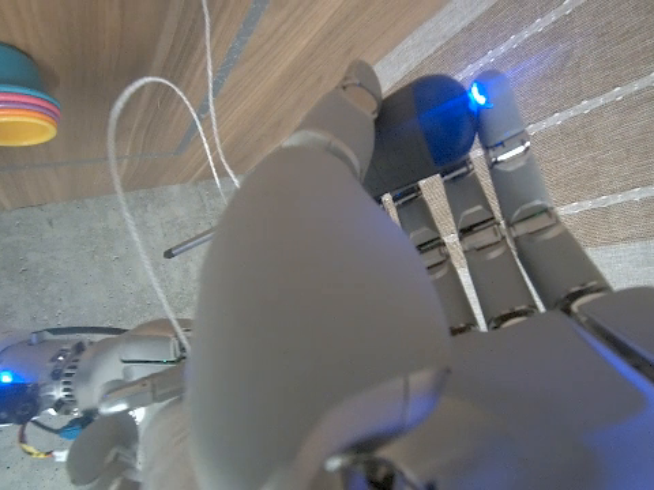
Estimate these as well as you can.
How far away from the viewer does pixel (360, 57) sit? No need to be exact. Say it as you would aloud. -> Fifty centimetres
How far away from the viewer does pixel (198, 94) sit? No need to be exact. Say it as you would aloud. -> Fifty centimetres
How far away from the viewer does pixel (142, 49) sit? No need to be exact. Say it as you would aloud. -> Thirty-eight centimetres
How far away from the viewer does pixel (76, 411) sit? No need to be exact. Say it as you would aloud. -> Twenty-six centimetres
